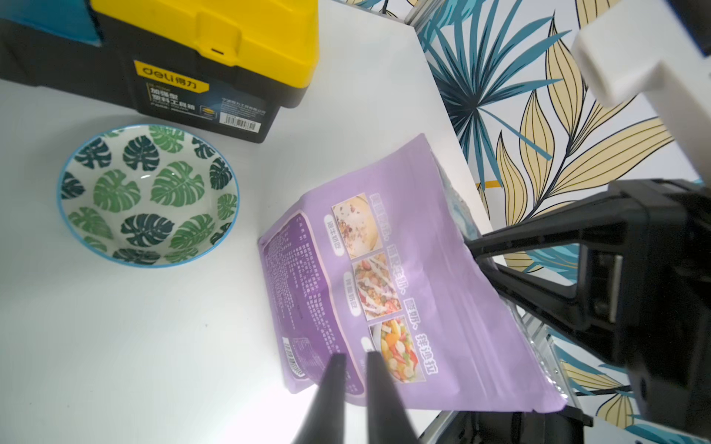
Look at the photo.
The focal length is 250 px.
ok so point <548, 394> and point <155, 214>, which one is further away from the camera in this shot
point <155, 214>
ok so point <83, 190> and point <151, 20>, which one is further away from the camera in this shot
point <83, 190>
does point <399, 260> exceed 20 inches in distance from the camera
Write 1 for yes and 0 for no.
0
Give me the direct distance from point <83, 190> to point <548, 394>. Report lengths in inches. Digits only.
13.6
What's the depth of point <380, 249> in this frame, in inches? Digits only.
7.1
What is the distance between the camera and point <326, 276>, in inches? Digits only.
7.6
